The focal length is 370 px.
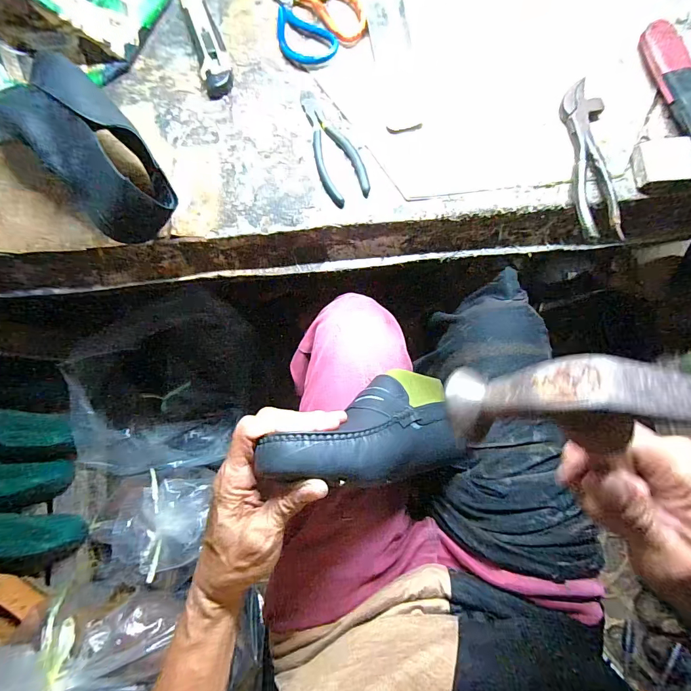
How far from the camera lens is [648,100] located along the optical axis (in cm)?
41.4

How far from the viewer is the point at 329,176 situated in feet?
1.424

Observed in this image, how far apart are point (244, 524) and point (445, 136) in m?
0.456

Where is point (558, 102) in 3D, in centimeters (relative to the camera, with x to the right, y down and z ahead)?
(24.5, -28.0, 41.6)

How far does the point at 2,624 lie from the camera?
2.437 feet

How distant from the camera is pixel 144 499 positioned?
26.25 inches

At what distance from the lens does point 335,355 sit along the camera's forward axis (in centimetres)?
42.2

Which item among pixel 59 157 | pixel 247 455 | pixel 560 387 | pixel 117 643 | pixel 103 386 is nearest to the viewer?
pixel 560 387

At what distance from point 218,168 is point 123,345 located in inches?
21.34

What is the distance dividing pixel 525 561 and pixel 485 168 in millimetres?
435

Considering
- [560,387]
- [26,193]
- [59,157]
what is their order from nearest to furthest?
[560,387], [59,157], [26,193]

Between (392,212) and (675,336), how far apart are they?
621 millimetres

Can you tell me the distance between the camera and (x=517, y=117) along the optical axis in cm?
42.5

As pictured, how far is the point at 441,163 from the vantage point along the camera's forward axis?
432 millimetres

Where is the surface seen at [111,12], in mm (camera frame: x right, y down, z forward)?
(-272, -388, 438)

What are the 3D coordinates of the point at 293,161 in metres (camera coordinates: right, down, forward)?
(-0.062, -0.222, 0.446)

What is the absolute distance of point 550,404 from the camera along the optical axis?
0.497ft

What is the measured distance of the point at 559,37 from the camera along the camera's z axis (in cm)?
44.0

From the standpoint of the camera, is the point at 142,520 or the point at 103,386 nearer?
the point at 142,520

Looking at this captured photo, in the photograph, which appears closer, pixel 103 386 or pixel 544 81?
pixel 544 81

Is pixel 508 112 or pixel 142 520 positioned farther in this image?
pixel 142 520

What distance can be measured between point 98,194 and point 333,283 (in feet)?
1.743

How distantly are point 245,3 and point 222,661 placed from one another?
2.346 feet
